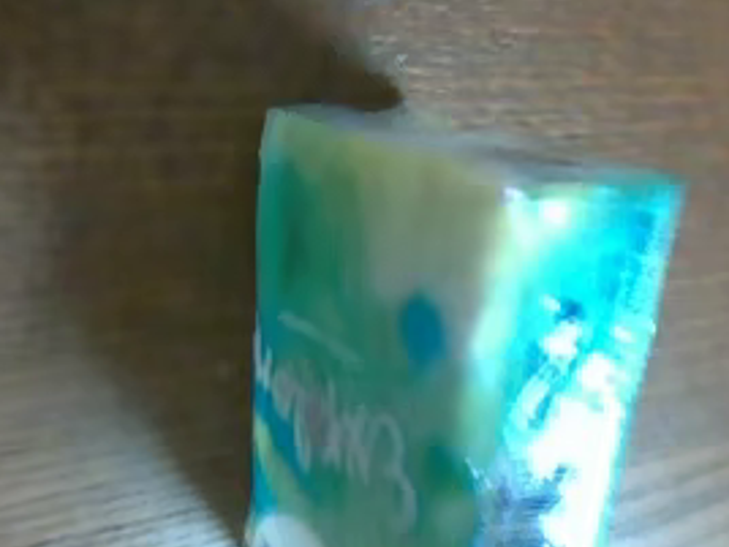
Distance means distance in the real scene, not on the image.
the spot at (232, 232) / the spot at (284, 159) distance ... 18 mm.
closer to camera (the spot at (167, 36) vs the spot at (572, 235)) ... The spot at (572, 235).
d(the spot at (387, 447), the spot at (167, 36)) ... 58 mm.
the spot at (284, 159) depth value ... 109 mm.
